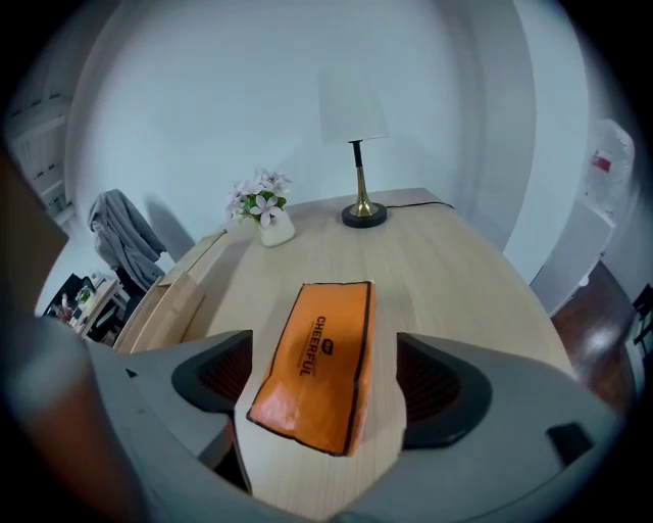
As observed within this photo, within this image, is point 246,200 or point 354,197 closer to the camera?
point 246,200

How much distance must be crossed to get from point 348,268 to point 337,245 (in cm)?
8.4

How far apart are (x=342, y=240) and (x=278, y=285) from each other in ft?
0.60

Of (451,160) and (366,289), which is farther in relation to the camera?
(451,160)

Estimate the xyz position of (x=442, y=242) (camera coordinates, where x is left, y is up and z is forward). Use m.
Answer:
(-0.259, 0.037, 0.289)

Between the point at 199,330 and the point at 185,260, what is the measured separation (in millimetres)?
197

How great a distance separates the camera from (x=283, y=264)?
348 millimetres

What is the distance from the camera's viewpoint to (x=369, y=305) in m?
0.14

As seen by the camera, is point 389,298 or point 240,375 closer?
point 240,375

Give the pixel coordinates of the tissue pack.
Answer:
[316, 363]

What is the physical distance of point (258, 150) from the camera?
535 mm

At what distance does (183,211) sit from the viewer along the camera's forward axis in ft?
2.41

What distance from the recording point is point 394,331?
182mm

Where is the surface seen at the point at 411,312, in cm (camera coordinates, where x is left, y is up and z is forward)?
(-12.5, -7.5, 19.6)

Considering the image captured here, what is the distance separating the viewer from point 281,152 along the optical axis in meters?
0.54

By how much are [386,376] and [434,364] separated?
0.385ft

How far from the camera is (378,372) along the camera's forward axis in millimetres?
149

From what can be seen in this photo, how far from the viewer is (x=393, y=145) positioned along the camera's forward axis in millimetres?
488
